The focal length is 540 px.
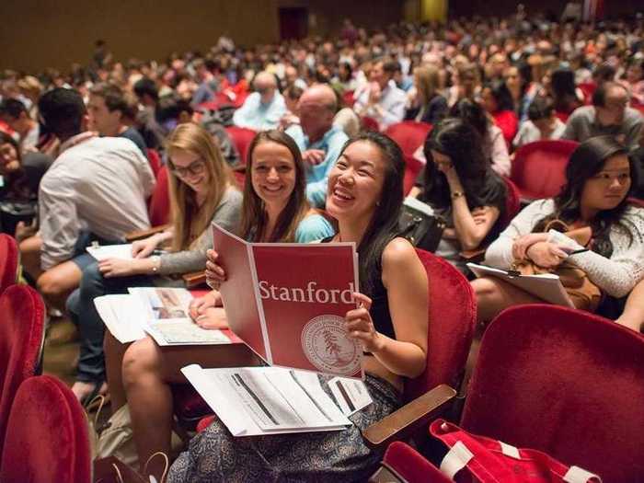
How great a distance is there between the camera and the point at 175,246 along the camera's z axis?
2342 mm

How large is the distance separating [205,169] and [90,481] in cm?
157

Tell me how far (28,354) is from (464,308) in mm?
1045

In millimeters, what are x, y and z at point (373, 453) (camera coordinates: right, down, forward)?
(129, 526, 1344)

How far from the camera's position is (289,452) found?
1314mm

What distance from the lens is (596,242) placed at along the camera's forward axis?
2.02 m

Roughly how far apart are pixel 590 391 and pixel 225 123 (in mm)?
4638

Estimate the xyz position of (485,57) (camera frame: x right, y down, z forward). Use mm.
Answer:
(2894, -3261, 9586)

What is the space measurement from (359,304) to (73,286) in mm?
1819

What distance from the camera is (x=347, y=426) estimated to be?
1353 millimetres

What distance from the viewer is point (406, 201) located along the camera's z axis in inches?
94.7

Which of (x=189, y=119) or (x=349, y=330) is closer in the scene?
(x=349, y=330)

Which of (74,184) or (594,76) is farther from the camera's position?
(594,76)

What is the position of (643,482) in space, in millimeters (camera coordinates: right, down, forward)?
(654, 490, 1100)

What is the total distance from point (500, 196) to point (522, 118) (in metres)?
2.86

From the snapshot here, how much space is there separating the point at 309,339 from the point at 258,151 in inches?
34.2

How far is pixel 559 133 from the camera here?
151 inches

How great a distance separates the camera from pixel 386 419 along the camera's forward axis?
4.15ft

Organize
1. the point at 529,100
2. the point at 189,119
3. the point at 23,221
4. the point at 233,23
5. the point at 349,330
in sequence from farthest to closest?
the point at 233,23 → the point at 529,100 → the point at 189,119 → the point at 23,221 → the point at 349,330

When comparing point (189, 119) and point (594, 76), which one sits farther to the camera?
point (594, 76)

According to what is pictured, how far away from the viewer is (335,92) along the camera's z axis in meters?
3.45

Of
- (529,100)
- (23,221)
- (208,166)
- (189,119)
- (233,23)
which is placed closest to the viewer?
(208,166)

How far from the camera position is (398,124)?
405 cm
